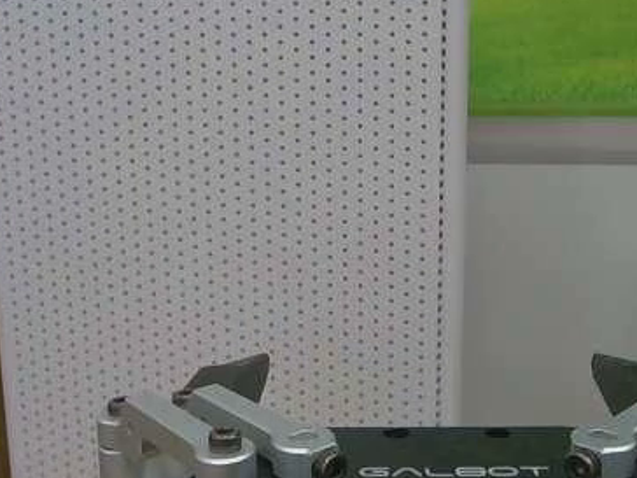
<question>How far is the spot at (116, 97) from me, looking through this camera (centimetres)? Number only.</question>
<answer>77.7</answer>
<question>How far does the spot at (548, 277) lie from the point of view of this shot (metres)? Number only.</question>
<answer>1.240</answer>
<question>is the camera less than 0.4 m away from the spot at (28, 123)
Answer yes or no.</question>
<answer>no</answer>
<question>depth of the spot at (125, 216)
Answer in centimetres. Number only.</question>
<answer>80.4</answer>
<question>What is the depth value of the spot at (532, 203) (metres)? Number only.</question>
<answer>1.219</answer>
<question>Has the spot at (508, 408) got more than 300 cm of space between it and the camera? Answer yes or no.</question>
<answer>no</answer>
